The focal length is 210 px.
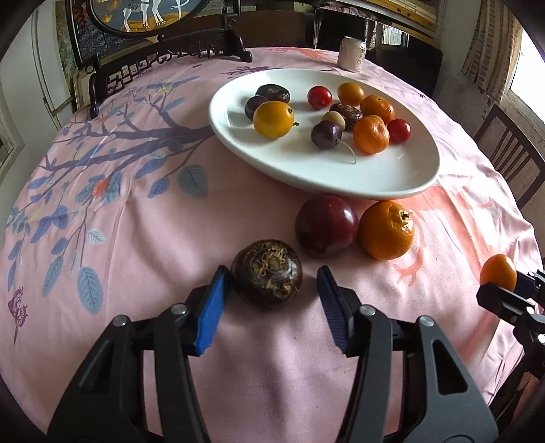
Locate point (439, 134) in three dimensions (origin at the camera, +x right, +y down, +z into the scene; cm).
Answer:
(27.7, -13.5, 24.5)

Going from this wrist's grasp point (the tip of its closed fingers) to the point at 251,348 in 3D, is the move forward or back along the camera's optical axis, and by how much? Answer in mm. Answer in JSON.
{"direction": "back", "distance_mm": 31}

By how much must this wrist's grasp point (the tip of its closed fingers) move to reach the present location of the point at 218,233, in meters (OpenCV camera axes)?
(-0.037, -0.023, 0.008)

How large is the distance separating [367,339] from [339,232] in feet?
0.211

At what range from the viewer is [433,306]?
111 mm

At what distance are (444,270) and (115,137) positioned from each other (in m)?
0.404

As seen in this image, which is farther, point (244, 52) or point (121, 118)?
point (244, 52)

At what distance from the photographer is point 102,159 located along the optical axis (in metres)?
0.188

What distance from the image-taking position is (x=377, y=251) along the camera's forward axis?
4.70 inches

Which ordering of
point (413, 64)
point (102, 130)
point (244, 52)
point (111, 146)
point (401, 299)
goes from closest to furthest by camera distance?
1. point (401, 299)
2. point (111, 146)
3. point (102, 130)
4. point (244, 52)
5. point (413, 64)

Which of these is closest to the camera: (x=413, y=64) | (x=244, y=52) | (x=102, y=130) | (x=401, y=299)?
(x=401, y=299)

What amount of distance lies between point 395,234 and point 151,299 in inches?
6.17

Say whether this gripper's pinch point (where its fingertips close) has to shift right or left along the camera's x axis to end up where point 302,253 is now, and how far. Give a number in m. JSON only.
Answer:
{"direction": "right", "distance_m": 0.020}

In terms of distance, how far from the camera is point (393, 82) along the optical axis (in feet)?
1.207

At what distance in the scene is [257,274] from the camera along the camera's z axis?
0.103m

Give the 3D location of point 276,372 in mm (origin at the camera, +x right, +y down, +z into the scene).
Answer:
(2, 86, 91)

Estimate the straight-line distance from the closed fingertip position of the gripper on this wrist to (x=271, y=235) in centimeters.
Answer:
2.3

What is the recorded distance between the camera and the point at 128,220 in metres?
0.140

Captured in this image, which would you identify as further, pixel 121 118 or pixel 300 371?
pixel 121 118

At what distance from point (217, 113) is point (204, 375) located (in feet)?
0.671

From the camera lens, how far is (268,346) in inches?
3.94

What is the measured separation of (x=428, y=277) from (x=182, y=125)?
0.949 ft

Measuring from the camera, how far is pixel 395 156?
0.191m

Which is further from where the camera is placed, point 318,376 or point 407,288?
point 407,288

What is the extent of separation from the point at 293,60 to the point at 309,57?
0.076m

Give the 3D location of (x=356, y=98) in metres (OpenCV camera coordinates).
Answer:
(0.110, -0.152, 0.226)

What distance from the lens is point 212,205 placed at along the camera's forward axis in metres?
0.151
